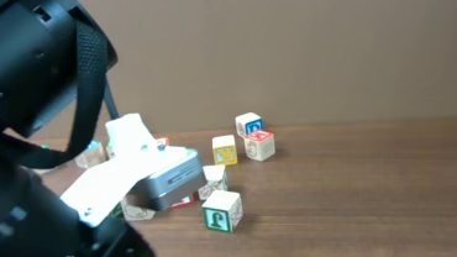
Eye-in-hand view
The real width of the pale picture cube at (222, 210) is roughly 0.042 m.
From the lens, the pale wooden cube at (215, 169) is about 0.466 m away.
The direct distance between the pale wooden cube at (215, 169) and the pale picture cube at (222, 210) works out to 0.078 m.
